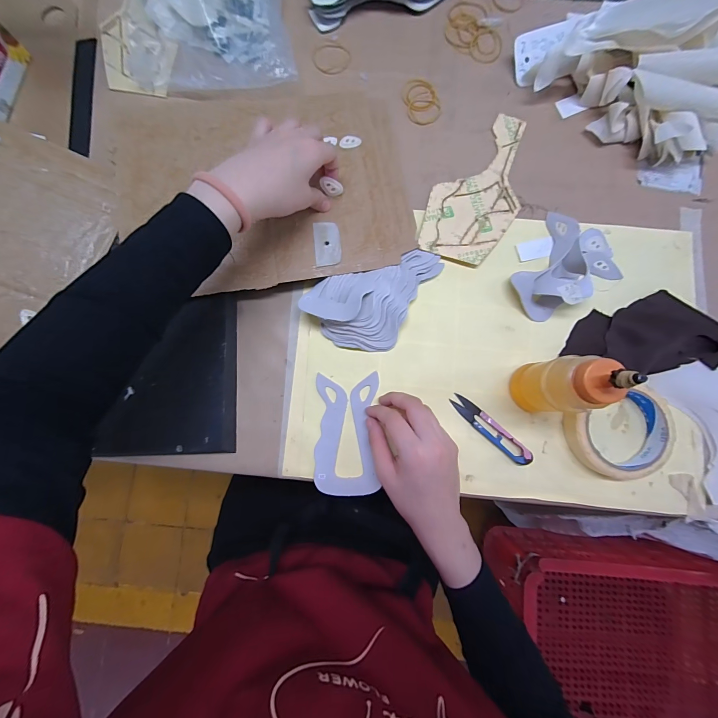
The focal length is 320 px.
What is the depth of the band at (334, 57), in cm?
40.0
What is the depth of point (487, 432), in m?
0.335
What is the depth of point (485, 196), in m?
0.374
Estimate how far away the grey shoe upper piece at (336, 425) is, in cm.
34.7
